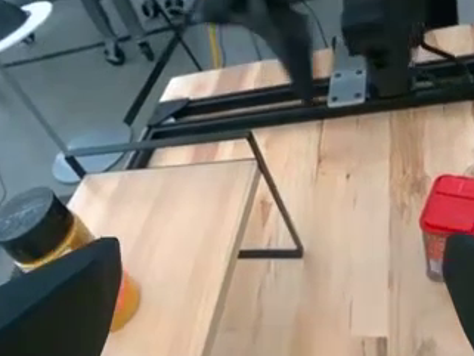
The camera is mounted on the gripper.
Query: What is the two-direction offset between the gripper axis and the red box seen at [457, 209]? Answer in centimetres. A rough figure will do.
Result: right by 17, down by 11
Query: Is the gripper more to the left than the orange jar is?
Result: No.
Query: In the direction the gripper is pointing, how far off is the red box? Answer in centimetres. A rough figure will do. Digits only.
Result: 27
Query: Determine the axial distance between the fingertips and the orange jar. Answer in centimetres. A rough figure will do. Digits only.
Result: 15
